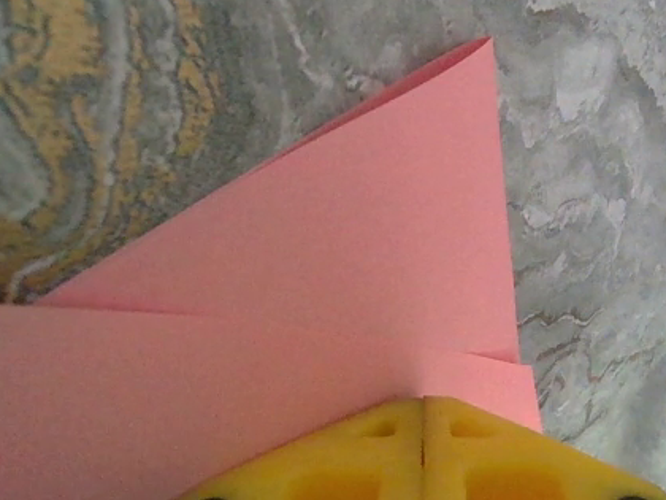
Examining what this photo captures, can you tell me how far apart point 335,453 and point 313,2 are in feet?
0.166

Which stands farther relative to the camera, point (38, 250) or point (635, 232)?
point (635, 232)

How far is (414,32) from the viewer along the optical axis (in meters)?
0.073

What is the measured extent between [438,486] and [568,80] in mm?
73

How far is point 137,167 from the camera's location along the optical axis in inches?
2.15

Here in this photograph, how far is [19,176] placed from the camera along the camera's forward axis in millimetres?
48

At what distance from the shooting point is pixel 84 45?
1.91 inches

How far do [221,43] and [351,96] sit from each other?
0.70 inches

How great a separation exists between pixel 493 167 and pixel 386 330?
0.030 m

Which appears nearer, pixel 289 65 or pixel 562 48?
pixel 289 65

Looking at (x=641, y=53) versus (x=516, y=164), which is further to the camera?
(x=641, y=53)

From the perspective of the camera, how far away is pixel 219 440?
0.226 feet

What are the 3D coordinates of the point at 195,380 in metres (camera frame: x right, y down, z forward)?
(-0.013, 0.013, 0.065)

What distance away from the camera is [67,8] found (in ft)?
0.153

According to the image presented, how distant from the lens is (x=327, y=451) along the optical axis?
76 mm

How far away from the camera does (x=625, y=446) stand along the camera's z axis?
0.208 meters

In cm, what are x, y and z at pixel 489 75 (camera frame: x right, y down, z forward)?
(2.2, -2.5, 8.5)
